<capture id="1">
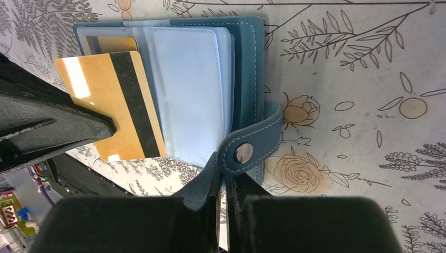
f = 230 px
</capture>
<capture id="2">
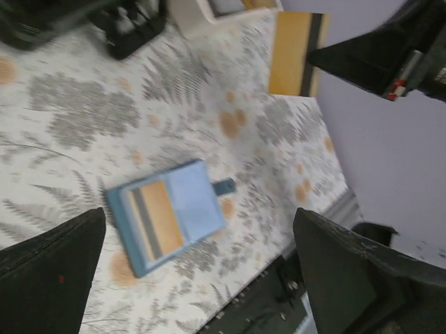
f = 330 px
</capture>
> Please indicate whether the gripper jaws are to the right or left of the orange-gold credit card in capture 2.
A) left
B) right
A
